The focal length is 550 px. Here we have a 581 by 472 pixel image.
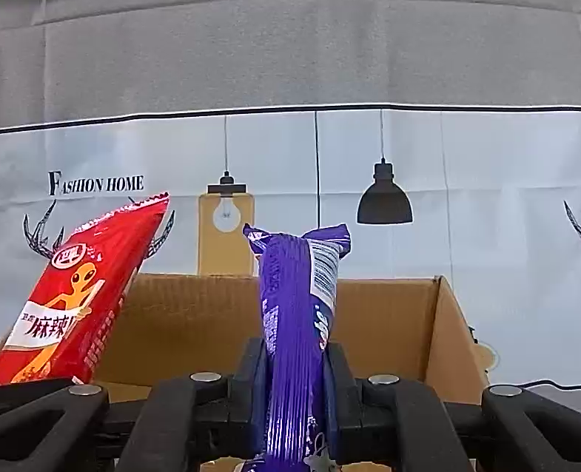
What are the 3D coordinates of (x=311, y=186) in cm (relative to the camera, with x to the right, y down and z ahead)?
(2.2, -5.3, 58.2)

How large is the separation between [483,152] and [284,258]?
469 mm

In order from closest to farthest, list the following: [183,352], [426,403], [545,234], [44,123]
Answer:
[426,403] < [183,352] < [545,234] < [44,123]

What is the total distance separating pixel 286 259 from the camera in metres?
0.150

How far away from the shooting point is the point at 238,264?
58.4cm

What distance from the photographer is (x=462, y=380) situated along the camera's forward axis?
298mm

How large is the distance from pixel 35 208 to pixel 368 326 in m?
0.428

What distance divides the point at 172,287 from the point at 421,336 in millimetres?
179

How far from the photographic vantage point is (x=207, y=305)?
0.385 m

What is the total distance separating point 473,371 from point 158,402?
22.1cm

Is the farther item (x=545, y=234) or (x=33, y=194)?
(x=33, y=194)

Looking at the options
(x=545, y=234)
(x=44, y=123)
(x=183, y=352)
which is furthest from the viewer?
(x=44, y=123)

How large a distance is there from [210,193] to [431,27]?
30.4 centimetres

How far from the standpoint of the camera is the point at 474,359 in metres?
0.280

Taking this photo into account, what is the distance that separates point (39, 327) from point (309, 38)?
1.515 ft

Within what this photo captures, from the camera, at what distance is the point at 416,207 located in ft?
1.858

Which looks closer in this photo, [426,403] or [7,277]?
[426,403]

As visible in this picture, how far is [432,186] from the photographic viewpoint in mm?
565

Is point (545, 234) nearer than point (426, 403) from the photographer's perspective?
No

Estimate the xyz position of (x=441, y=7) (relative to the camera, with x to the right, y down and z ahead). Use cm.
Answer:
(16.8, -25.4, 56.3)

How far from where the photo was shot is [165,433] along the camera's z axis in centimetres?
7.7

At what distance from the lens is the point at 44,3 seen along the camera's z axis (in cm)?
57.3

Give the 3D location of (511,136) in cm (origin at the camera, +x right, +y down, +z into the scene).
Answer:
(23.9, -10.7, 55.9)
